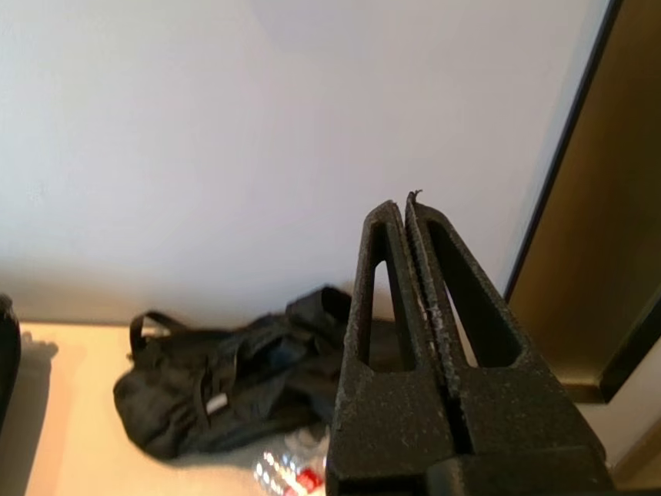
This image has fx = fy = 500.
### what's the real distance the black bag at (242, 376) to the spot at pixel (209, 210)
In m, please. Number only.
0.254

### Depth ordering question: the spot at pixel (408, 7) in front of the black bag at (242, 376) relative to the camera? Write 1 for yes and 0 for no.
1

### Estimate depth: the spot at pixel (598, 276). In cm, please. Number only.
78.8

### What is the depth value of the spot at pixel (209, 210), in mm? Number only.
719

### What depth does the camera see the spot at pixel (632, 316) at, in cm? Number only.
86.8

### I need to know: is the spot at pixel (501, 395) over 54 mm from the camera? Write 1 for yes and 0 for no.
1

